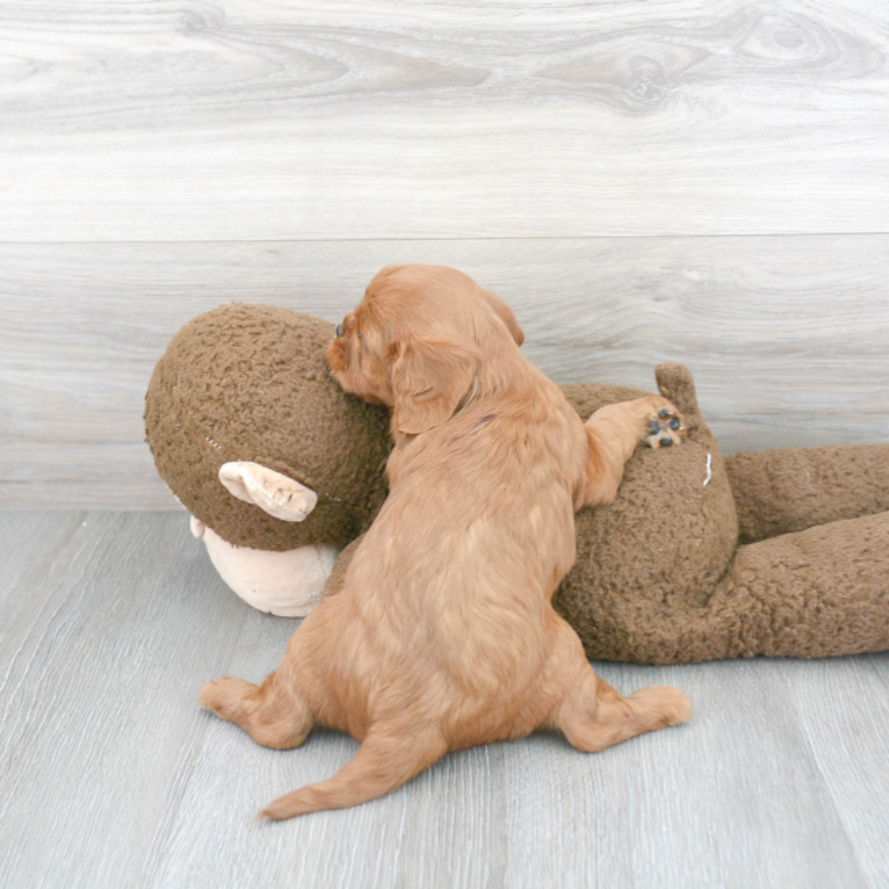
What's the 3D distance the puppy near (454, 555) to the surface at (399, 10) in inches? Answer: around 16.4 in
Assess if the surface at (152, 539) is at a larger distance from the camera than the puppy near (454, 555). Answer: yes
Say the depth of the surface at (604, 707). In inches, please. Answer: around 30.9 in
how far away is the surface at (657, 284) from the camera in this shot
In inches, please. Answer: around 38.7 in
